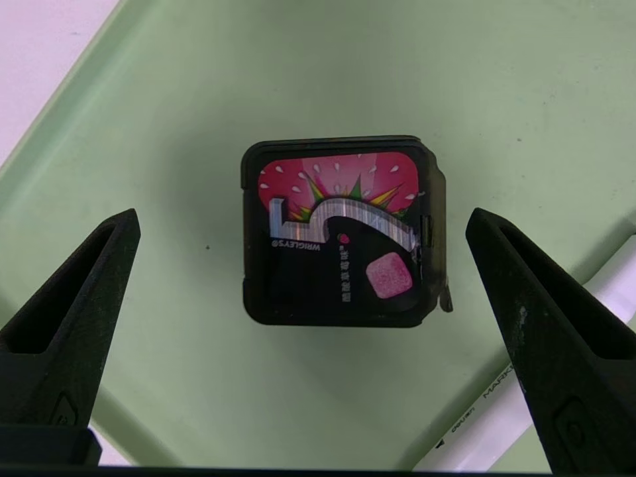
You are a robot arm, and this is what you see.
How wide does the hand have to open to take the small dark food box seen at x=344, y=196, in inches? 1.7 inches.
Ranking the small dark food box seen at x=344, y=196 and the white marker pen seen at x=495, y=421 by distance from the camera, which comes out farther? The white marker pen.
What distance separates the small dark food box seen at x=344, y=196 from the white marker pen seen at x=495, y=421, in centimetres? 11.3 centimetres.
